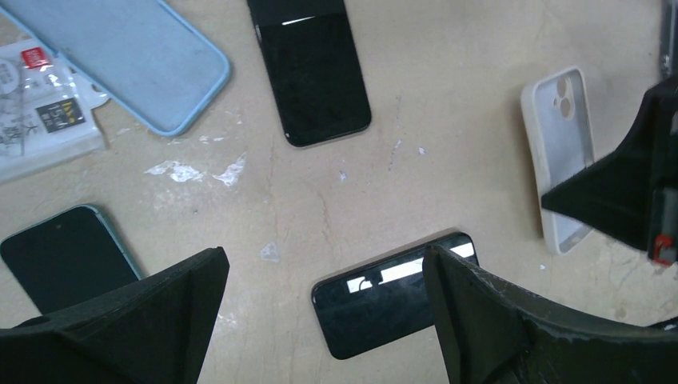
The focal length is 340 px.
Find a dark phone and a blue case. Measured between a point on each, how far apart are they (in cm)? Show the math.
Dark phone: pixel (370, 302), depth ≈ 29.0 cm
Blue case: pixel (128, 43), depth ≈ 24.1 cm
Difference across the image ≈ 26.4 cm
Depth difference = 29.0 - 24.1 = 4.9 cm
Total distance = sqrt(difference across the image^2 + depth difference^2) = sqrt(26.4^2 + 4.9^2) = 26.9 cm
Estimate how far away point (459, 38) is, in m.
0.29
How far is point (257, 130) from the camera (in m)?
0.27
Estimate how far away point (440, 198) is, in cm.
29.9
